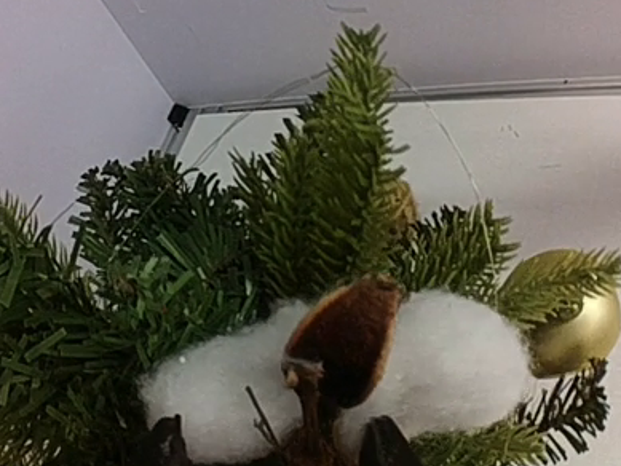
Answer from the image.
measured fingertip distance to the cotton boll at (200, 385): 1.9 cm
